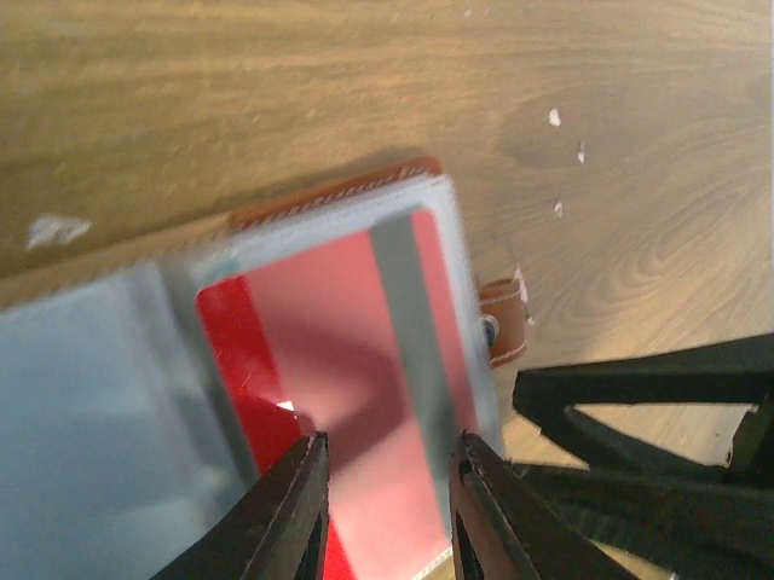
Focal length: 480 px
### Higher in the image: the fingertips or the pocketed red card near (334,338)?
The pocketed red card near (334,338) is higher in the image.

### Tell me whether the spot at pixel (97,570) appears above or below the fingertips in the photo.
The spot at pixel (97,570) appears below the fingertips in the photo.

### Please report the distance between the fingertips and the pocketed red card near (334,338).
Around 2.8 cm to the pocketed red card.

